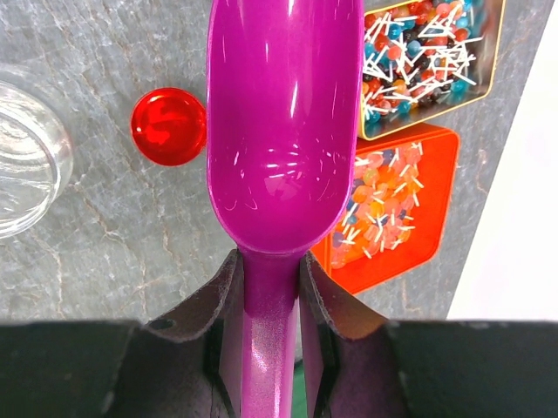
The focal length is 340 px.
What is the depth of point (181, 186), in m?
0.322
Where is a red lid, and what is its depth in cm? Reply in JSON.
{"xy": [167, 122], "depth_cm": 28.7}
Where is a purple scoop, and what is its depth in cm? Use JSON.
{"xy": [285, 57], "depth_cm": 11.9}
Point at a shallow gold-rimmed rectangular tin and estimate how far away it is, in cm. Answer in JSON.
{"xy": [483, 69], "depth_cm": 39.4}
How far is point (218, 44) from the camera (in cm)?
11.9
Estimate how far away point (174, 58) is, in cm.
27.5
